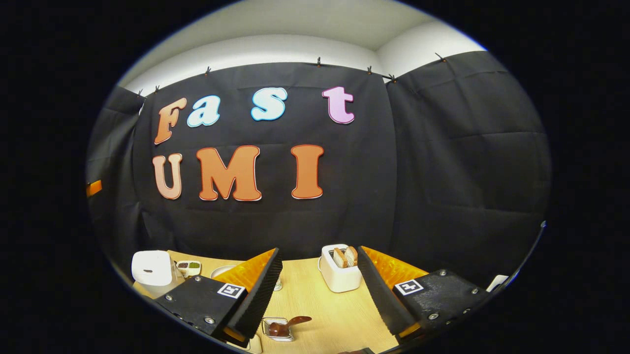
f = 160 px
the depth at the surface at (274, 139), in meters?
0.746 meters
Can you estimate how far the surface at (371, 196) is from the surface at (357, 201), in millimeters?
91 millimeters
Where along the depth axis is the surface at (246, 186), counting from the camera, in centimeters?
73.7 centimeters
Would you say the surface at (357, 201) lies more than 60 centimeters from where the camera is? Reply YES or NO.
YES
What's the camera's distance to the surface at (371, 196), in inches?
34.0 inches
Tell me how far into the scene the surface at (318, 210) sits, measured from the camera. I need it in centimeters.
81.6 centimeters
